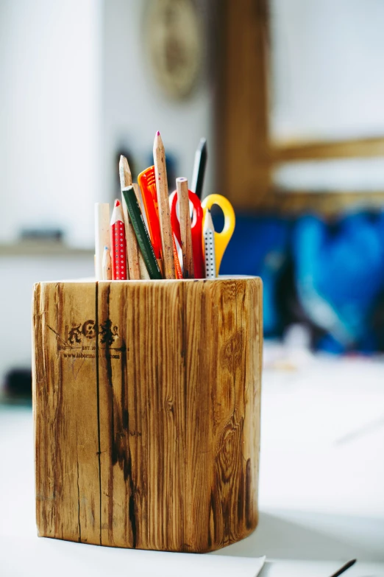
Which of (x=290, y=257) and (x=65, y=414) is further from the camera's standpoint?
(x=290, y=257)

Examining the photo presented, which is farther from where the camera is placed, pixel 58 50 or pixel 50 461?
pixel 58 50

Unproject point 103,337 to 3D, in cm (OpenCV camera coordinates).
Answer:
(-6, 3, 39)

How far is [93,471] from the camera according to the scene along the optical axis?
1.30 feet

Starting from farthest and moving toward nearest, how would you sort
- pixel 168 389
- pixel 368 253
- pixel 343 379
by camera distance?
pixel 368 253
pixel 343 379
pixel 168 389

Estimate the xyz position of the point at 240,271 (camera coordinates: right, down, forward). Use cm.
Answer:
(12, -4, 142)

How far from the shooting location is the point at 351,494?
1.61 ft

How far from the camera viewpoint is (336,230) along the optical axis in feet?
4.44

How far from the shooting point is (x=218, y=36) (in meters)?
1.52

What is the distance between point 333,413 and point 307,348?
0.56m

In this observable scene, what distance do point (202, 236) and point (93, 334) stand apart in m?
0.12

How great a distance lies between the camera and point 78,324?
40 cm

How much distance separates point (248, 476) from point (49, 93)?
863 millimetres

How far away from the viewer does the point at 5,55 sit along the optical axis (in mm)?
968

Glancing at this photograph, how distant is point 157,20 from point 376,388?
3.07 ft

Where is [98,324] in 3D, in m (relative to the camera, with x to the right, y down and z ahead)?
(-0.07, 0.03, 0.39)

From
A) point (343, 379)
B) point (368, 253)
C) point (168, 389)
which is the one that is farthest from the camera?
point (368, 253)

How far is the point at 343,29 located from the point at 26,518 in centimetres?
135

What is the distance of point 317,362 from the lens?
114 cm

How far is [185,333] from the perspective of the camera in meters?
0.38

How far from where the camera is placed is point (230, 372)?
396mm

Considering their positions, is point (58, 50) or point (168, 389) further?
point (58, 50)

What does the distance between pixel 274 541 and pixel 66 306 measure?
230 mm
